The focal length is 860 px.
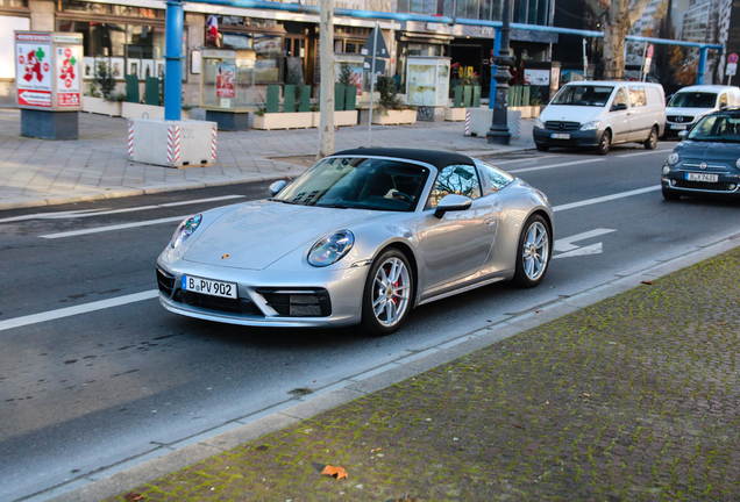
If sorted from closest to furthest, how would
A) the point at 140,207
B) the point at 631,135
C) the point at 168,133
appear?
the point at 140,207 → the point at 168,133 → the point at 631,135

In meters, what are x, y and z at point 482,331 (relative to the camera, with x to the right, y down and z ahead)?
(0.83, 0.60, 6.34)

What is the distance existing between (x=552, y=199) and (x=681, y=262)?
5295mm

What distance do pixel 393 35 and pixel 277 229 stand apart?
129 ft

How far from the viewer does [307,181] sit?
743 cm

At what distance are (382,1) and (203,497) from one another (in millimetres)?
41330

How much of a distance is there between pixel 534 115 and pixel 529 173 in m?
19.9

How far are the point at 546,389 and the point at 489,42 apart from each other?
47916 millimetres

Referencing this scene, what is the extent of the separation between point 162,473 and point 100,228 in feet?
24.4

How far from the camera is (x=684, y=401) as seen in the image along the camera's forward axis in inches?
188

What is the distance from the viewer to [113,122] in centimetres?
2497

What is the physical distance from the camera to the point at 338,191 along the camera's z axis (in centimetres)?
706

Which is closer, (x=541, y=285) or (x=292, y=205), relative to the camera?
(x=292, y=205)

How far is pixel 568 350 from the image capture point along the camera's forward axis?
5.71 meters

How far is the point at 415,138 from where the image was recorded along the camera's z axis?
2480 cm

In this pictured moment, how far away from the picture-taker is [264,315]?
5859 mm

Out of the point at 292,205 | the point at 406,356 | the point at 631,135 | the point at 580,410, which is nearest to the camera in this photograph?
the point at 580,410

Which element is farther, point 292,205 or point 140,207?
point 140,207

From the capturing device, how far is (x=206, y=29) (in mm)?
35312

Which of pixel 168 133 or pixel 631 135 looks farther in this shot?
pixel 631 135

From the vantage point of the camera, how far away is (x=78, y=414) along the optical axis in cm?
475

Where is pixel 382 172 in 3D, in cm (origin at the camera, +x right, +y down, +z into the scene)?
(10, -66, 714)

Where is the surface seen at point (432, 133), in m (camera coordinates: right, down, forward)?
(1.97, -3.74, 27.09)
